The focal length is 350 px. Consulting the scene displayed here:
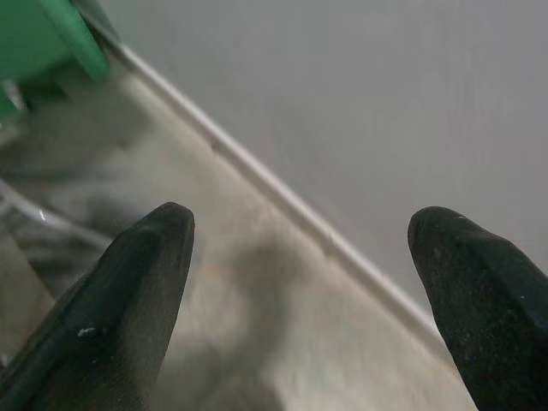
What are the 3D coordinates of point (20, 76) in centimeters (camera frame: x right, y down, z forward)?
(-62.6, -31.2, 84.9)

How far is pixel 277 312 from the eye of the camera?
27.67 inches

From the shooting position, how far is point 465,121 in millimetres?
273

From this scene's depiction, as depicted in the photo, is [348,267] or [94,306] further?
[348,267]

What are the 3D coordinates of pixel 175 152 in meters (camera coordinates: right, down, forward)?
(-0.248, -0.127, 0.866)

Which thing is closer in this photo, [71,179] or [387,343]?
[387,343]

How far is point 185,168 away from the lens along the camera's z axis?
0.848 meters

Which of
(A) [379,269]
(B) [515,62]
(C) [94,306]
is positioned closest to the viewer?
(C) [94,306]

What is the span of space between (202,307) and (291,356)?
0.671 feet

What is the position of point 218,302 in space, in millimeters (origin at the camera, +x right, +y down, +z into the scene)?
(-117, 205, 720)

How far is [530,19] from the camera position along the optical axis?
7.75 inches

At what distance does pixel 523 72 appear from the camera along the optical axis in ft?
0.715

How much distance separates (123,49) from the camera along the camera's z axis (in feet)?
2.855

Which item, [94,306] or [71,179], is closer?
[94,306]

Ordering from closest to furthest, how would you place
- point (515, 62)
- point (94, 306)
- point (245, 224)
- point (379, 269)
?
point (94, 306), point (515, 62), point (379, 269), point (245, 224)

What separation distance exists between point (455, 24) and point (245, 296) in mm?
610

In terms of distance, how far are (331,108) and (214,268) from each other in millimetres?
477

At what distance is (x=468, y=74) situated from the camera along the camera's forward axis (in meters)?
0.245

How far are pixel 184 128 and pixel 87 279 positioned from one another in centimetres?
87.6

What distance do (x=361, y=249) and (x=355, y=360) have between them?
0.725ft

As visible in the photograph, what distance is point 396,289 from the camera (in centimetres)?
60.8

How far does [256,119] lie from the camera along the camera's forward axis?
56.9 cm

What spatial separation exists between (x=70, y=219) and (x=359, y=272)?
2.198 ft
